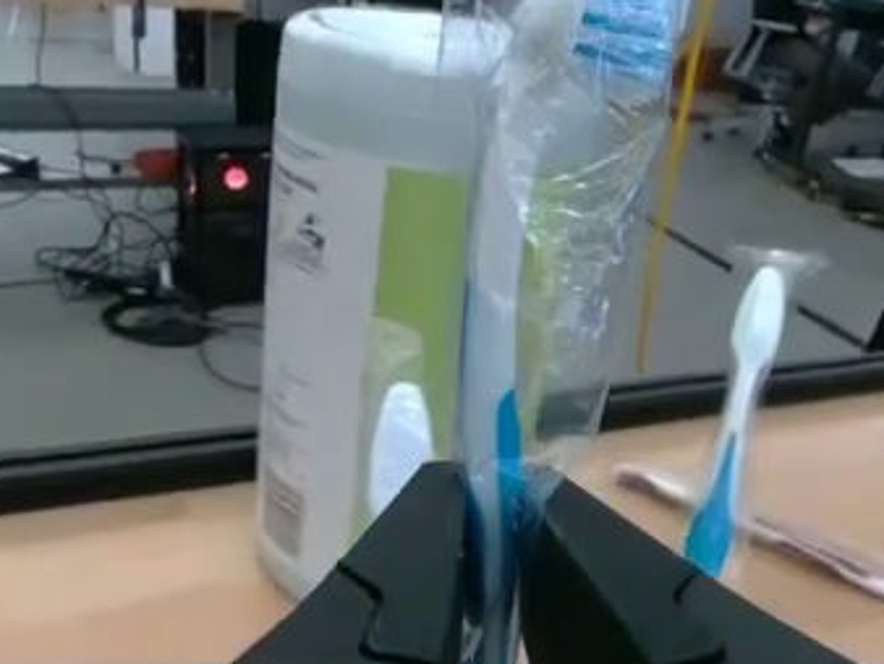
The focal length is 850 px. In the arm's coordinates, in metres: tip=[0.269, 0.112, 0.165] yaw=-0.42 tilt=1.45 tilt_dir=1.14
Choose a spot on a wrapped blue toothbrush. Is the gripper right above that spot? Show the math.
Wrapped blue toothbrush: pixel (571, 181)
Where the gripper would land: (485, 493)
Error right in the image: about 0.003 m
Error up in the image: about 0.007 m
Image right, in the arm's axes = (cos(yaw), sin(yaw)) = (cos(-0.42), sin(-0.42)) = (0.913, -0.408)
Image up, in the arm's axes = (-sin(yaw), cos(yaw)) = (0.408, 0.913)
Move = error right * image right + error up * image up = 0.003 * (0.913, -0.408) + 0.007 * (0.408, 0.913) = (0.006, 0.005) m
New position = tip + move = (0.269, 0.112) + (0.006, 0.005) = (0.275, 0.117) m
Distance to move = sqrt(0.006^2 + 0.005^2) = 0.008 m
Lined up (within 0.02 m)? 0.008 < 0.02, so yes
